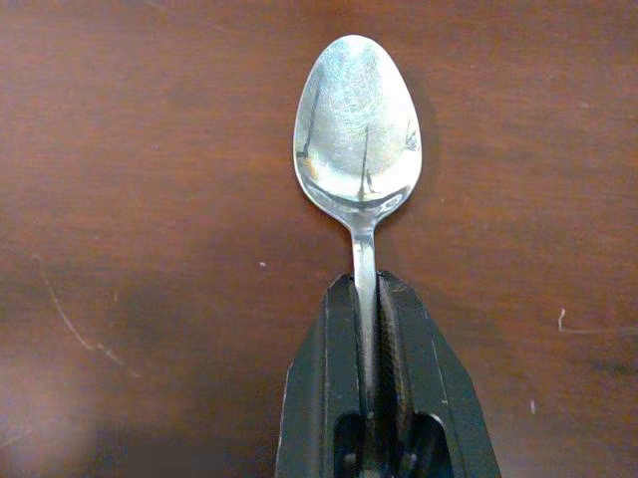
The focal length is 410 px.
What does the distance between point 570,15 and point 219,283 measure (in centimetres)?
15.8

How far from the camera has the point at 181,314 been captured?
0.356 ft

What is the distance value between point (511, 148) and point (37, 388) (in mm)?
151

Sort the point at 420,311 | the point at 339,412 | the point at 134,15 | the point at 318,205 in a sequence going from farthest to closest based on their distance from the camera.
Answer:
the point at 134,15
the point at 318,205
the point at 420,311
the point at 339,412

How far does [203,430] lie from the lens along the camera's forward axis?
0.325ft

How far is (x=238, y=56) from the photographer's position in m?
0.142

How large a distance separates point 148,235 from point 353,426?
0.081 meters

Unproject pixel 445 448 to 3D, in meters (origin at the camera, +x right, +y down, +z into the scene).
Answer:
(0.019, 0.033, 0.062)

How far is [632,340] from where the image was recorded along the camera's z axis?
0.107m

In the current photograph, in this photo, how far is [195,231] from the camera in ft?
0.377

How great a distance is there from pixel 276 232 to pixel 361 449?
6.2 centimetres

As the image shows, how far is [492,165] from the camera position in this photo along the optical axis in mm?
126

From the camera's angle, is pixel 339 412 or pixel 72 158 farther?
pixel 72 158

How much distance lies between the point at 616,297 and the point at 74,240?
6.03 inches

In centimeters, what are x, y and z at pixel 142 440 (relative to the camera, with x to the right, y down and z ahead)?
(-4.3, 5.1, 9.8)

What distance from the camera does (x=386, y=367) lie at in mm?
80

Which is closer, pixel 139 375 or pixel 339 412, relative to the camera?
pixel 339 412

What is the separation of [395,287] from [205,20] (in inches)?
4.83

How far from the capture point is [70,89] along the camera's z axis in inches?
5.37

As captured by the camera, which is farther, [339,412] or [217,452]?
[217,452]

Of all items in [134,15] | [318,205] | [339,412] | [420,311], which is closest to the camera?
[339,412]

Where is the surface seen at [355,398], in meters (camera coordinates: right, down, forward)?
(0.006, 0.026, 0.065)

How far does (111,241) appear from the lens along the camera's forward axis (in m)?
0.116
